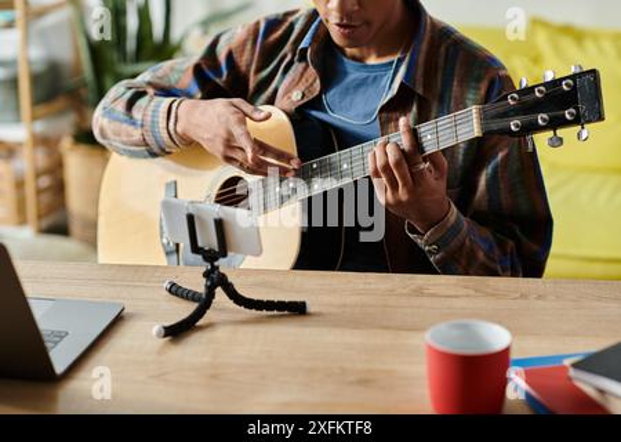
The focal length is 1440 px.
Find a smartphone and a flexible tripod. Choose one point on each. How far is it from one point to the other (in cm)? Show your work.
Smartphone: pixel (206, 227), depth ≈ 194.0 cm
Flexible tripod: pixel (214, 285), depth ≈ 196.6 cm
Offset across the image ≈ 8.0 cm
Depth offset = 196.6 - 194.0 = 2.6 cm
Total distance = sqrt(offset across the image^2 + depth offset^2) = sqrt(8.0^2 + 2.6^2) = 8.4 cm
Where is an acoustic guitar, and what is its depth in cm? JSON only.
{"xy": [342, 166], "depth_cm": 233.1}
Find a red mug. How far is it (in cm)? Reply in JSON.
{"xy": [468, 366], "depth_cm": 165.1}
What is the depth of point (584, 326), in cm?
190.9
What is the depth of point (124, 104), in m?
2.60
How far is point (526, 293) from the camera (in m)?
2.02
